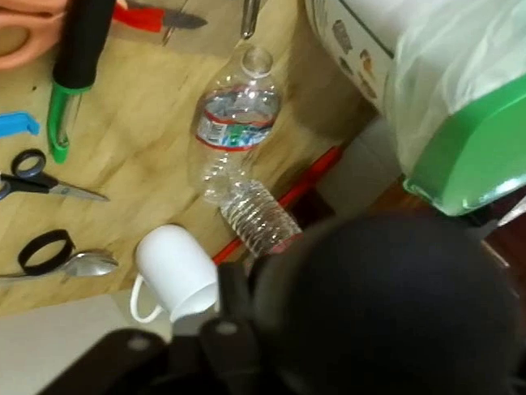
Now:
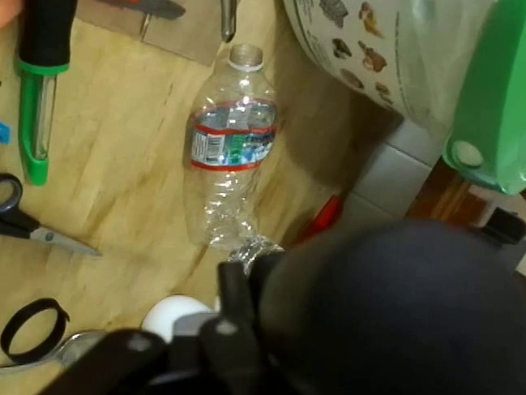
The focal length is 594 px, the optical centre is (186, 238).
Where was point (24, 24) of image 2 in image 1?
[60, 52]
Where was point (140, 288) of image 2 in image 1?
[140, 219]
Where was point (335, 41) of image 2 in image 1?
[341, 58]
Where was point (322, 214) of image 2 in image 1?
[320, 161]
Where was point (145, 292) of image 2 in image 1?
[143, 222]
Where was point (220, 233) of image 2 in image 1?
[215, 189]
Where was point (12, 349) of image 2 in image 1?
[27, 264]
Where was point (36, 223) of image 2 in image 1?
[55, 181]
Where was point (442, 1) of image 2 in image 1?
[418, 86]
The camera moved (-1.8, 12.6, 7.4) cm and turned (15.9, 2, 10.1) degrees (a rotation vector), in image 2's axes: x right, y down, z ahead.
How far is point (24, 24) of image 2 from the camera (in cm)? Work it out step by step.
In image 1: (60, 52)
Lens distortion: small
Corrected for the turn = (60, 52) rotated by (-15.9, -2, -10.1) degrees = (28, 247)
Shift in y = 247 − 24 = 223 px
Pixels from centre = 247 − 238 = 9 px
Depth = (focal length × move down − pixels from centre × move ahead) ÷ shift = (594 × 12.6 − 9 × 7.4) ÷ 223 = (7484.4 − 66.6) ÷ 223 = 7417.8 ÷ 223 = 33.3 cm
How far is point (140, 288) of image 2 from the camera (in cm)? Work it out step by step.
In image 1: (140, 219)
Lens distortion: small
Corrected for the turn = (140, 219) rotated by (-15.9, -2, -10.1) degrees = (129, 397)
Shift in y = 397 − 288 = 109 px
Pixels from centre = 397 − 238 = 159 px
Depth = (focal length × move down − pixels from centre × move ahead) ÷ shift = (594 × 12.6 − 159 × 7.4) ÷ 109 = (7484.4 − 1176.6) ÷ 109 = 6307.8 ÷ 109 = 57.9 cm
